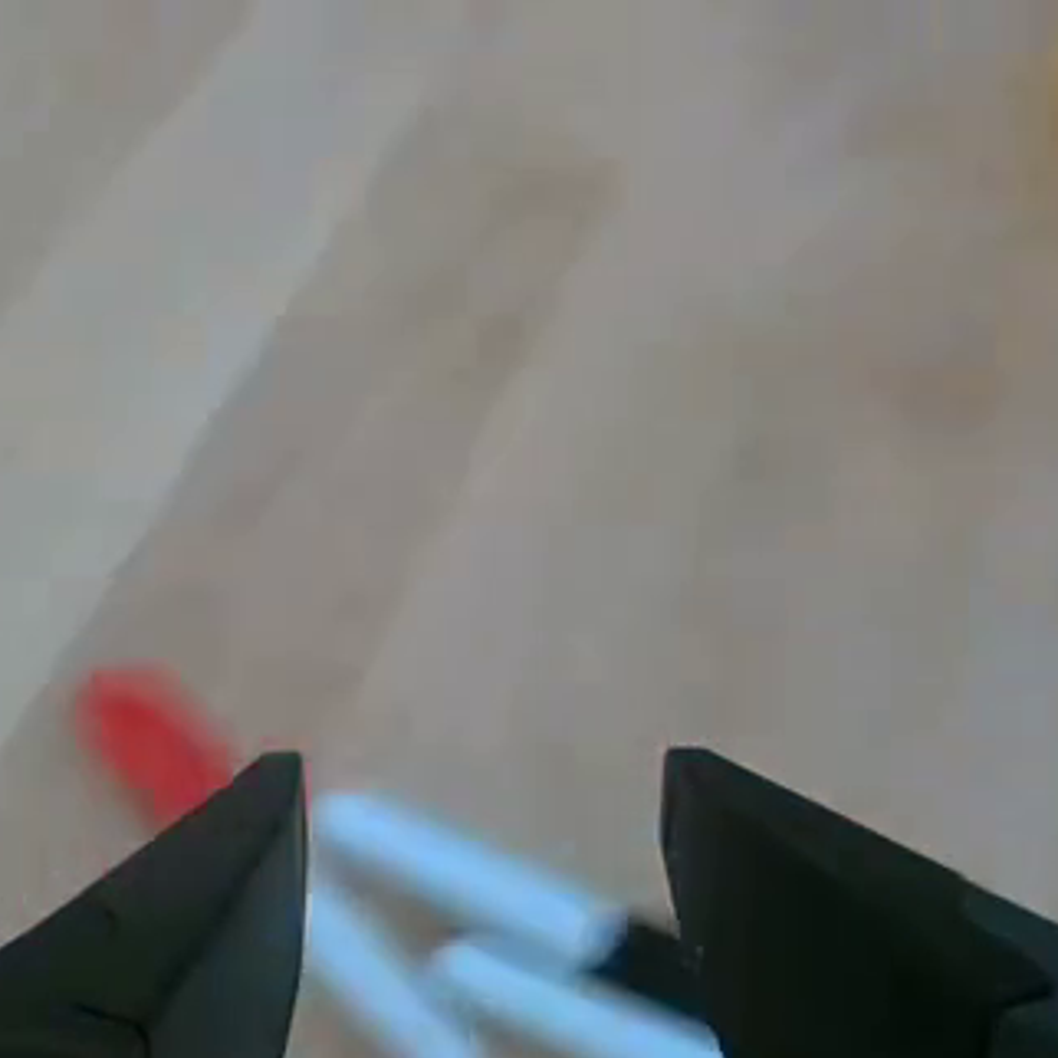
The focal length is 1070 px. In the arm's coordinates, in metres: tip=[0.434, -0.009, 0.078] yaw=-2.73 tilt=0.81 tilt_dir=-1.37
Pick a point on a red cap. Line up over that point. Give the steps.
Red cap: at (152, 740)
Going straight down, the gripper lands at: (339, 908)
Offset right in the picture: about -0.034 m
Offset up in the picture: about 0.028 m
Picture right, in the arm's axes = (cos(yaw), sin(yaw)) = (cos(-2.73), sin(-2.73)) = (-0.916, -0.400)
Picture up, in the arm's axes = (-sin(yaw), cos(yaw)) = (0.400, -0.916)
Move = offset right * picture right + offset up * picture up = -0.034 * (-0.916, -0.400) + 0.028 * (0.400, -0.916) = (0.042, -0.012) m
Target = tip + move = (0.434, -0.009) + (0.042, -0.012) = (0.476, -0.021) m
Distance to move = sqrt(0.042^2 + (-0.012)^2) = 0.044 m
Lined up before moving (within 0.02 m)? 0.044 >= 0.02, so no
